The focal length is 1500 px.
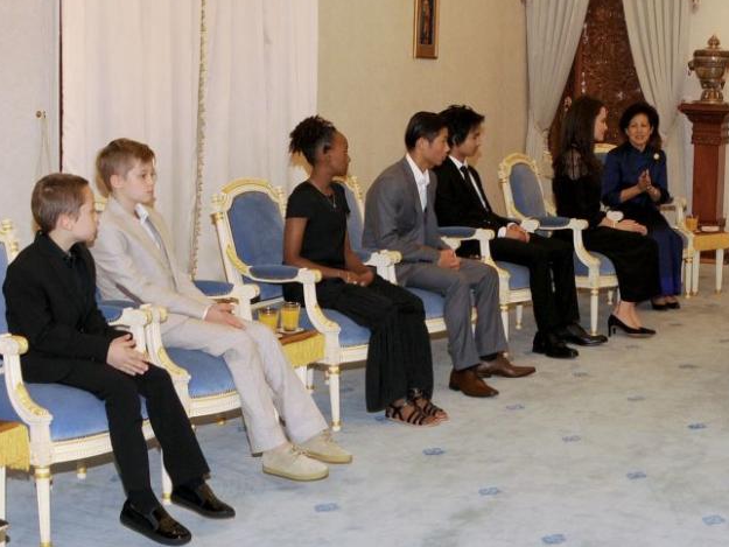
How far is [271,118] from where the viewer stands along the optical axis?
8.94 meters

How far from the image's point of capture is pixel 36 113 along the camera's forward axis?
7218mm

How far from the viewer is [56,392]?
5.45 meters

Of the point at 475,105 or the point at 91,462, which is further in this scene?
the point at 475,105

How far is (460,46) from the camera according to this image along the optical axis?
39.6 ft

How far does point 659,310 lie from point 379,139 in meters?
2.32

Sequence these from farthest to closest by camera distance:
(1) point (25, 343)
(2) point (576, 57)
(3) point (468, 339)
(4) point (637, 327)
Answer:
(2) point (576, 57) → (4) point (637, 327) → (3) point (468, 339) → (1) point (25, 343)

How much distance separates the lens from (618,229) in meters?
10.0

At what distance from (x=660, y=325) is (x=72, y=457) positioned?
18.0 feet

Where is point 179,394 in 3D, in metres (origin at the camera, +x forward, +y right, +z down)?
(5.90, -0.73, 0.48)

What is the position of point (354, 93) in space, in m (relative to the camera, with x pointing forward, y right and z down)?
(10.30, -0.07, -1.23)

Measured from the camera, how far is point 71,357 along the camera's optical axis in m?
5.60

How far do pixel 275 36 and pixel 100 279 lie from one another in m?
3.05

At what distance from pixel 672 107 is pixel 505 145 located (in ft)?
4.91

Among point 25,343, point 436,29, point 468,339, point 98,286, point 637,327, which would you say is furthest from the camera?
point 436,29

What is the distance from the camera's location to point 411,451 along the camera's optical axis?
268 inches

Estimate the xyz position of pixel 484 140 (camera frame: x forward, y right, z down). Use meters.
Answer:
(12.69, 1.01, -1.12)

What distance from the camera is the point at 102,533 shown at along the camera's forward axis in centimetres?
561

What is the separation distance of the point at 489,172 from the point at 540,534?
24.7 feet

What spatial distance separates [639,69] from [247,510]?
27.4 ft

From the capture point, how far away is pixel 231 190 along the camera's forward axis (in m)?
7.53

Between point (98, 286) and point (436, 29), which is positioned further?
point (436, 29)

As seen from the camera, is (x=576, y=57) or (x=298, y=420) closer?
(x=298, y=420)
